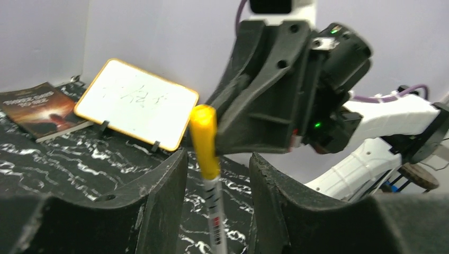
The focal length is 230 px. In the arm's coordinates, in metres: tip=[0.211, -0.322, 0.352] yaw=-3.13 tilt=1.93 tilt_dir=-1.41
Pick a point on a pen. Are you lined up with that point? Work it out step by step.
Pen: pixel (203, 115)
Where the gripper would land if it went straight down: (217, 157)
Gap right in the picture ≈ -0.021 m
Gap up in the picture ≈ -0.022 m, ignoring height (the point only appears above the landing spot because of the viewpoint)
Picture right, in the arm's axes = (cos(yaw), sin(yaw)) = (cos(-3.13), sin(-3.13)) = (-1.000, -0.012)
Picture up, in the arm's axes = (-sin(yaw), cos(yaw)) = (0.012, -1.000)
Move = gap right · picture right + gap up · picture up = -0.021 · (-1.000, -0.012) + (-0.022) · (0.012, -1.000) = (0.021, 0.022) m
Target = tip + move = (0.211, -0.322) + (0.021, 0.022) = (0.232, -0.300) m
Length of the move = √(0.021² + 0.022²) = 0.030 m
Lined up (within 0.02 m)? 0.030 ≥ 0.02, so no
